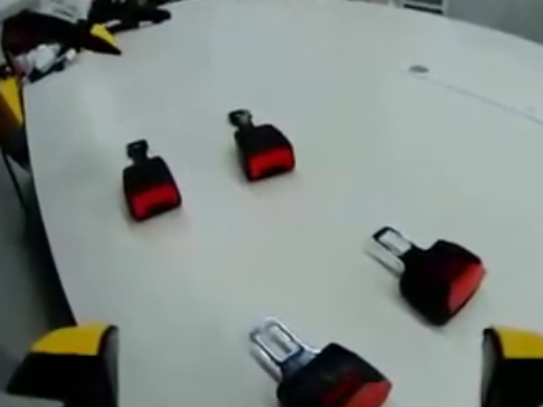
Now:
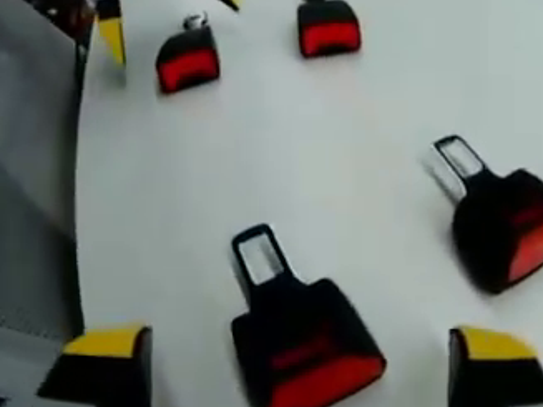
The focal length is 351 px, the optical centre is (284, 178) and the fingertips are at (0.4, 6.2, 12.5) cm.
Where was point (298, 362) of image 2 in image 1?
[340, 395]
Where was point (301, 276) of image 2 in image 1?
[311, 348]
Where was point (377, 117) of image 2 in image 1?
[322, 223]
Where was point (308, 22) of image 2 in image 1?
[251, 150]
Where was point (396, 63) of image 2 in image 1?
[324, 176]
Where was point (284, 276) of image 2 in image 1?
[300, 351]
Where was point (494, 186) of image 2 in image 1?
[423, 257]
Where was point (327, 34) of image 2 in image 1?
[268, 159]
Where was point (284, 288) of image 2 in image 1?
[303, 358]
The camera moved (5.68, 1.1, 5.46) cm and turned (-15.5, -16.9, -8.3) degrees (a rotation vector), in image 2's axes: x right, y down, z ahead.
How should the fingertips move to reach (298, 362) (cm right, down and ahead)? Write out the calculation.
Match in image 1: (340, 395)
Lens distortion: noticeable, but triangulation still works here
Corrected for the turn = (340, 395) rotated by (15.5, 16.9, 8.3) degrees = (415, 304)
Shift in x = 415 − 298 = 117 px
Pixels from centre = 415 − 284 = 131 px
Depth = (focal length × move right − pixels from centre × move ahead) ÷ shift = (351 × 5.68 − 131 × 5.46) ÷ 117 = (1993.68 − 715.26) ÷ 117 = 1278.42 ÷ 117 = 10.9 cm
Right of the camera ≈ 0.5 cm
Down from the camera ≈ 6.3 cm
From the fingertips = (right, down, depth) − fingertips = (0.5, 6.3, 10.9) − (0.4, 6.2, 12.5) = (0.1, 0.1, -1.6) cm
Is that point where the fingertips would close? yes
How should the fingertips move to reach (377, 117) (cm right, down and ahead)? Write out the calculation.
Match in image 1: (322, 223)
Lens distortion: small
Corrected for the turn = (322, 223) rotated by (15.5, 16.9, 8.3) degrees = (433, 140)
Shift in x = 433 − 377 = 56 px
Pixels from centre = 433 − 284 = 149 px
Depth = (focal length × move right − pixels from centre × move ahead) ÷ shift = (351 × 5.68 − 149 × 5.46) ÷ 56 = (1993.68 − 813.54) ÷ 56 = 1180.14 ÷ 56 = 21.1 cm
Right of the camera ≈ 5.8 cm
Down from the camera ≈ -3.8 cm
From the fingertips = (right, down, depth) − fingertips = (5.8, -3.8, 21.1) − (0.4, 6.2, 12.5) = (5.4, -10.0, 8.6) cm
Is that point where the fingertips would close? no
